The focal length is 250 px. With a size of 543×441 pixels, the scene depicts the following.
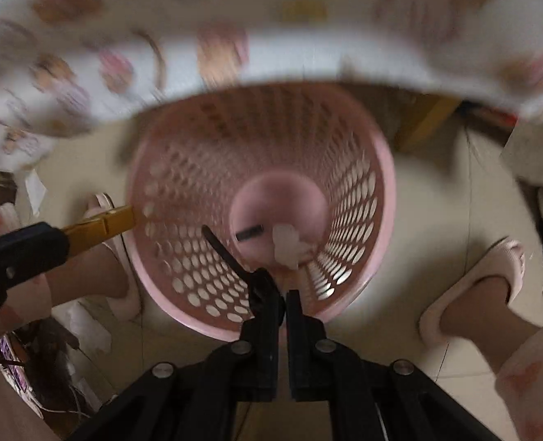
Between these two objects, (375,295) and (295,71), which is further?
(375,295)

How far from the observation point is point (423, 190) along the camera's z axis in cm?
36.9

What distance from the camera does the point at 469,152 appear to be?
0.358 meters

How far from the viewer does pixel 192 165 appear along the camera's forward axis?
0.292 metres

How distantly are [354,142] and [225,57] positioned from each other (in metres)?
0.164

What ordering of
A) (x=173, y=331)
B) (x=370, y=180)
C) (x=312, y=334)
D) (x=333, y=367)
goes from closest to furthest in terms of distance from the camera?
(x=333, y=367), (x=312, y=334), (x=370, y=180), (x=173, y=331)

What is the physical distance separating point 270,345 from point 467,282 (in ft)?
1.358

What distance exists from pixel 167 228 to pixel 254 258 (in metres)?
0.172

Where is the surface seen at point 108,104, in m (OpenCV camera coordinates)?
(-0.091, -0.066, 0.108)

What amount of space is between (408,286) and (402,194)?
0.502 feet

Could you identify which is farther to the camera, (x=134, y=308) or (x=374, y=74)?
(x=134, y=308)

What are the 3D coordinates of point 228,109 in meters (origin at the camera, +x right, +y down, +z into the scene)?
(-0.048, -0.123, 0.257)

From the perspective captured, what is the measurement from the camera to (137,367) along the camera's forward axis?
0.423 meters

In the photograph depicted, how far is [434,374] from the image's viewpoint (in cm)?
33.2

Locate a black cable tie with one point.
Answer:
(224, 252)

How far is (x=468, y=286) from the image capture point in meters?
0.315

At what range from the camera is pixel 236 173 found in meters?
0.379

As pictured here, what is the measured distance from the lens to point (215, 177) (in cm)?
34.8
